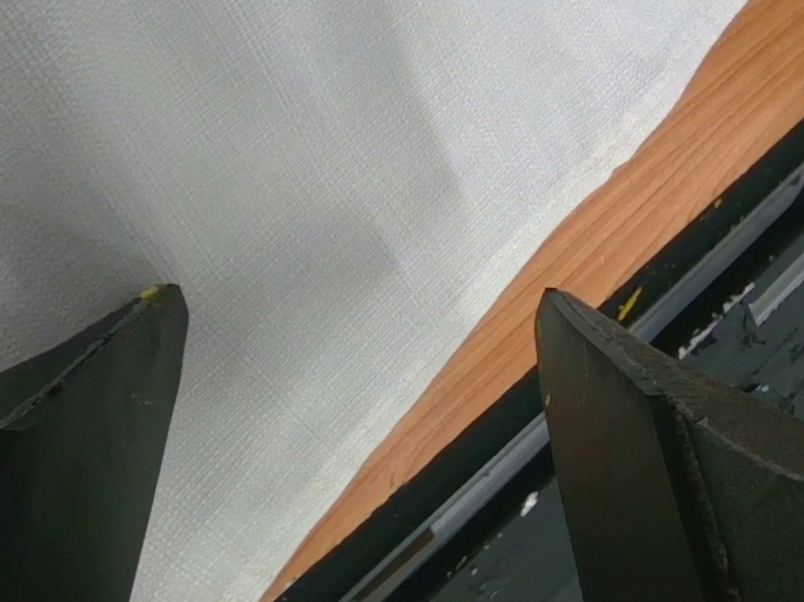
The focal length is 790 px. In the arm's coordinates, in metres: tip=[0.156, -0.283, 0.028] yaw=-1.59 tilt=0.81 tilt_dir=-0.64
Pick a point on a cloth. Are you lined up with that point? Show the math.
Cloth: pixel (316, 5)
Spot straight below the gripper: (301, 275)
Error right in the picture ≈ 0.002 m
Error up in the picture ≈ 0.056 m
Picture right, in the arm's axes = (cos(yaw), sin(yaw)) = (cos(-1.59), sin(-1.59)) = (-0.019, -1.000)
Picture up, in the arm's axes = (-sin(yaw), cos(yaw)) = (1.000, -0.019)
Move = error right × picture right + error up × picture up = 0.002 × (-0.019, -1.000) + 0.056 × (1.000, -0.019) = (0.056, -0.003) m
Target = tip + move = (0.156, -0.283) + (0.056, -0.003) = (0.212, -0.286) m
Length of the move = √(0.056² + (-0.003)²) = 0.056 m
Lined up (within 0.02 m)? 0.056 ≥ 0.02, so no
